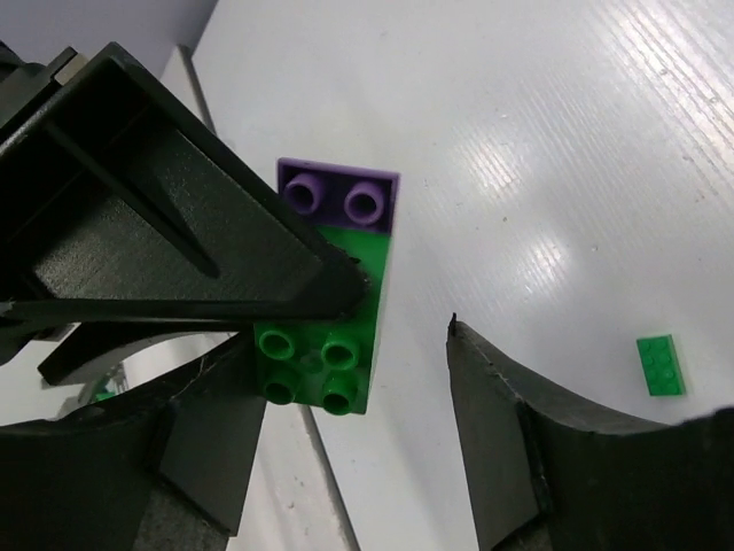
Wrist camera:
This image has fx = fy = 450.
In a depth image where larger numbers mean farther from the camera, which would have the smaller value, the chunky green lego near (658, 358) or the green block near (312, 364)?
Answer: The green block.
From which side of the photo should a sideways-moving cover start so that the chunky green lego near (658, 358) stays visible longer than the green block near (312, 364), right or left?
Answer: Left.
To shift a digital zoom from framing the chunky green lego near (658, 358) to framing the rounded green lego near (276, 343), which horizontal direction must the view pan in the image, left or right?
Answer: Left.
